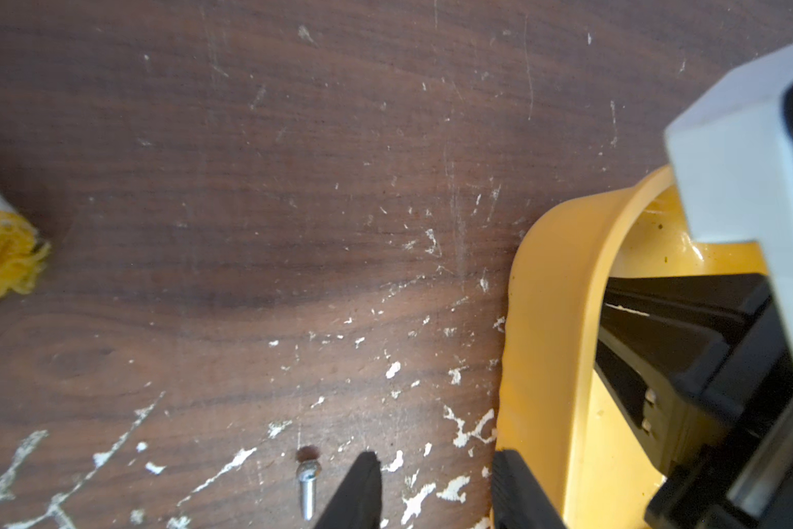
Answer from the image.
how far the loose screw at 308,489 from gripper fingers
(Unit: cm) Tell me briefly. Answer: The gap between the jaw tips and the loose screw at 308,489 is about 8 cm.
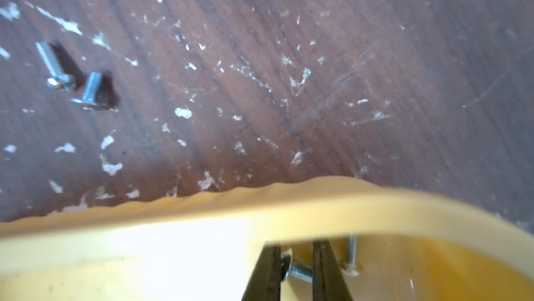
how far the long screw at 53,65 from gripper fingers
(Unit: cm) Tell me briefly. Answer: The gap between the jaw tips and the long screw at 53,65 is about 13 cm.
